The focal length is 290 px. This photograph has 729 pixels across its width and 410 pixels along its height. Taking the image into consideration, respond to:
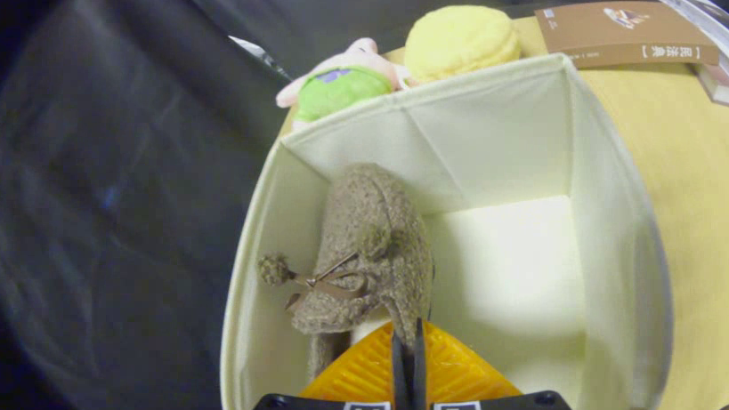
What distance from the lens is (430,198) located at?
23.8 cm

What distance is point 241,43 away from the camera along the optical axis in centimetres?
64.7

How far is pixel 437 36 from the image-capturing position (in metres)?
0.282

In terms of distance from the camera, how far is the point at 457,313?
0.223 meters

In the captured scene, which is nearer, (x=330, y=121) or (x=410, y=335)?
(x=410, y=335)

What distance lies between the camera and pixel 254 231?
17.5 cm

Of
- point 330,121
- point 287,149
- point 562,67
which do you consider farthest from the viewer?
point 287,149

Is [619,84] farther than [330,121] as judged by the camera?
Yes

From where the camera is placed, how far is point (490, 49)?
257 millimetres

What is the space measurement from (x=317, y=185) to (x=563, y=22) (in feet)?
1.347

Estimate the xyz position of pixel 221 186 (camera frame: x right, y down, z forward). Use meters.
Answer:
(-0.310, -0.047, 0.575)

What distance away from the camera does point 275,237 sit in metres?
0.186

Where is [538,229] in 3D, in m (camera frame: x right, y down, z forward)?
(0.139, 0.022, 0.204)

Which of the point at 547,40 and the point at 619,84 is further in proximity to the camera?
the point at 547,40

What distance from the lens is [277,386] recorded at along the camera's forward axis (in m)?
0.144

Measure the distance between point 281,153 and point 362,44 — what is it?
397 mm

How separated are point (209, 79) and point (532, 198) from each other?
723mm

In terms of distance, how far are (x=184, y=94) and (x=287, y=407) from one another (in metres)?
0.686

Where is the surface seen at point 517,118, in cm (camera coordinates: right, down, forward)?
(8.0, -5.4, 13.4)

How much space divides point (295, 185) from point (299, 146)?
0.032m

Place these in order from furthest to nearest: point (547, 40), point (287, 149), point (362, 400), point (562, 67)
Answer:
point (547, 40) → point (287, 149) → point (562, 67) → point (362, 400)

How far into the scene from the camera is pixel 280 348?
158 mm
